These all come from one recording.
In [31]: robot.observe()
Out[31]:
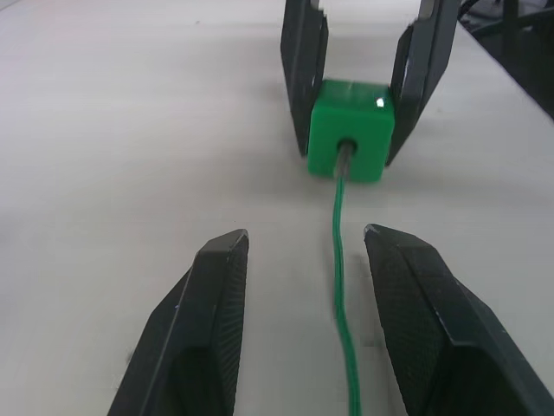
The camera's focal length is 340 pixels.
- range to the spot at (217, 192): 5.2 inches
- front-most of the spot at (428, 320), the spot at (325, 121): The spot at (428, 320)
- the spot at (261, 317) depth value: 3.7 inches
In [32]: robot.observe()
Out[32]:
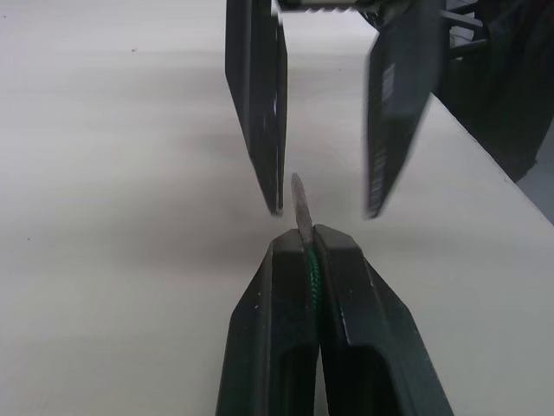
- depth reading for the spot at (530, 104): 32.3 inches
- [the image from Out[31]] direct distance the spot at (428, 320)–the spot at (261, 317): 1.9 inches
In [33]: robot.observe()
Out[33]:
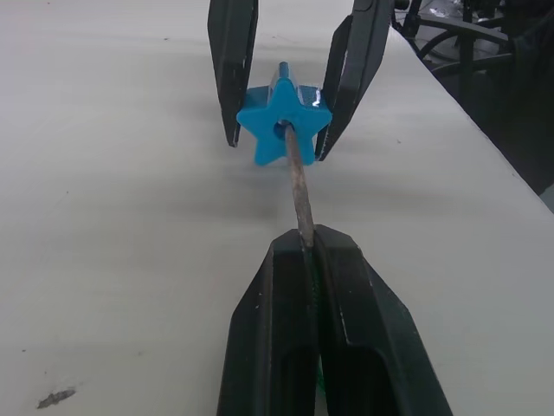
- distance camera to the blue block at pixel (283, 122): 4.8 inches
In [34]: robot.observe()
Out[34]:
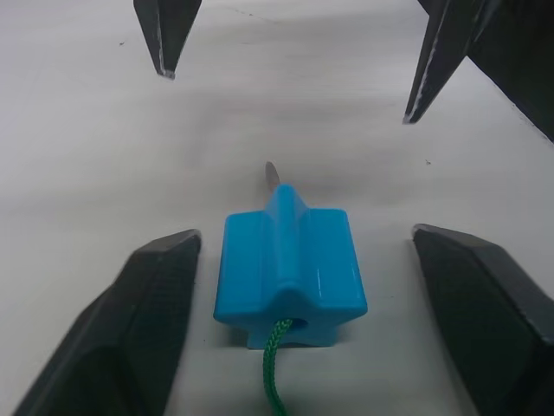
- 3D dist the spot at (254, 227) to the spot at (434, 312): 2.0 inches
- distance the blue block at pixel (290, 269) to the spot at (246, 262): 0.6 inches
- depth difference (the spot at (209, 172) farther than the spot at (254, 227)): 1.6 inches
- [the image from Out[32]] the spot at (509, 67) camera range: 32.2 inches
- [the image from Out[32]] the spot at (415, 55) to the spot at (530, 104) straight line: 37.8 inches
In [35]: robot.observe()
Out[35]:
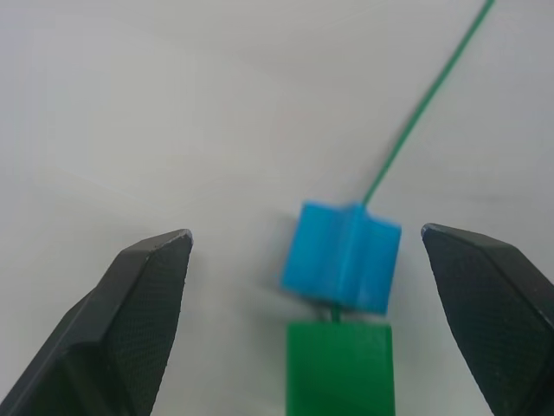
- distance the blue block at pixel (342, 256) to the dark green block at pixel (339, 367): 1.1 inches
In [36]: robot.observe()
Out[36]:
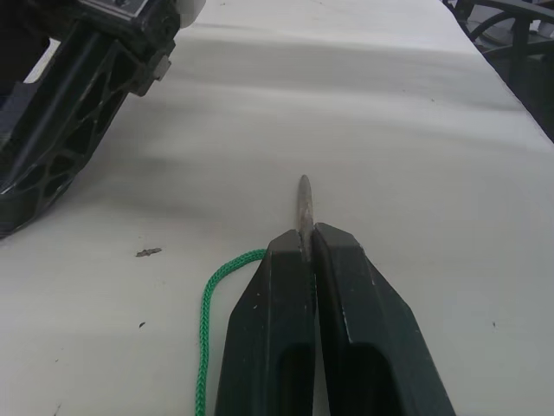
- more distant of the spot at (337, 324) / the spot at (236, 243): The spot at (236, 243)
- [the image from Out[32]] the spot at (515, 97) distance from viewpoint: 32.5 inches
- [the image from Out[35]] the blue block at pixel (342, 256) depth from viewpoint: 3.7 inches
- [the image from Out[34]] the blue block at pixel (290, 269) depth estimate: 2.6 inches
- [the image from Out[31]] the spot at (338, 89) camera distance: 4.6 inches
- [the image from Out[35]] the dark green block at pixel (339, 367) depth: 3.2 inches
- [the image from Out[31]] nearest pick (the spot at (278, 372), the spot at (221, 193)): The spot at (278, 372)
